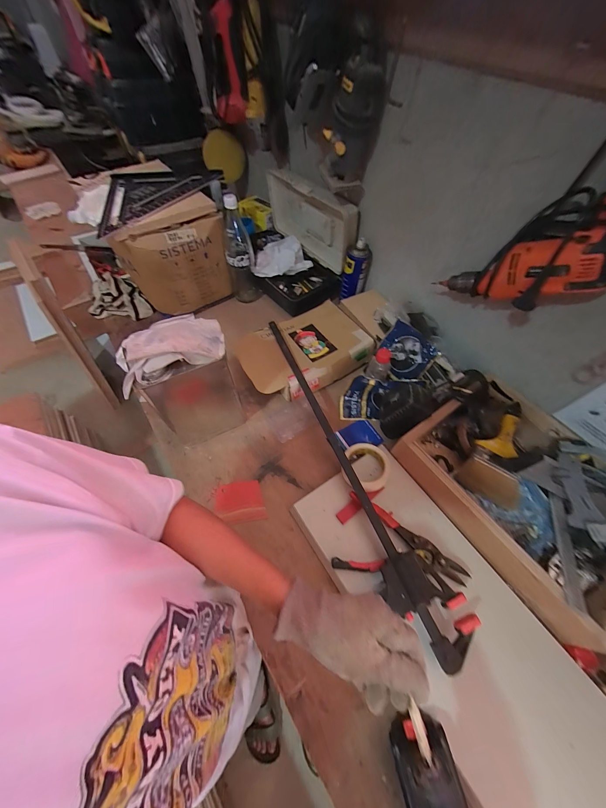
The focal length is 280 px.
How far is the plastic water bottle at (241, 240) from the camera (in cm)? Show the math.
Opposite edges: (225, 191), (250, 303)
True span ≈ 33.4 cm
Span in the image = √((250 − 225)² + (303 − 191)²) = 115 px
Depth = focal length × true span / span in the image = 280 × 33.4 / 115 = 81.3 cm
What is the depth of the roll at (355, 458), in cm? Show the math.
Opposite edges: (358, 443), (382, 489)
True span ≈ 11.1 cm
Span in the image = √((382 − 358)² + (489 − 443)²) = 52 px
Depth = focal length × true span / span in the image = 280 × 11.1 / 52 = 59.8 cm
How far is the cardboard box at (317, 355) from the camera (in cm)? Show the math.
Opposite edges: (246, 376), (363, 329)
True span ≈ 33.7 cm
Span in the image = √((363 − 246)² + (376 − 329)²) = 126 px
Depth = focal length × true span / span in the image = 280 × 33.7 / 126 = 74.9 cm
